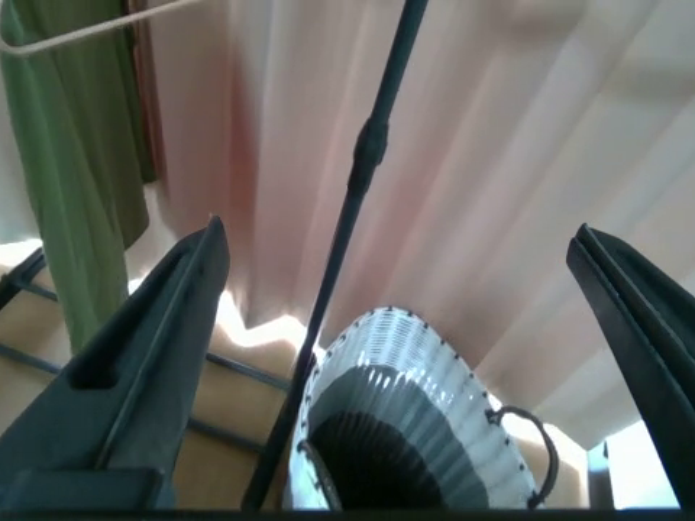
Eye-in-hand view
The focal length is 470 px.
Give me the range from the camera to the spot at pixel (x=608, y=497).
1.07 m
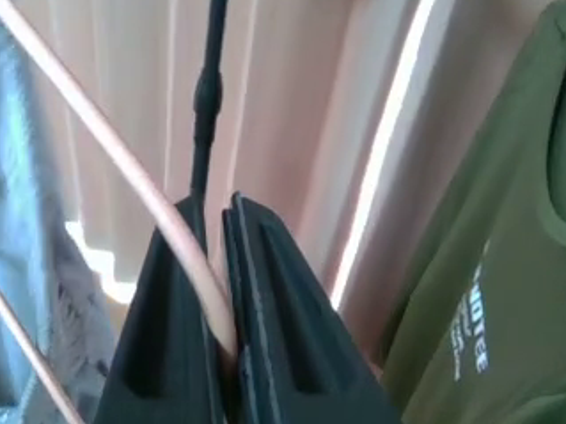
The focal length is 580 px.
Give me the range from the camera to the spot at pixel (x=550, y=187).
0.40 m
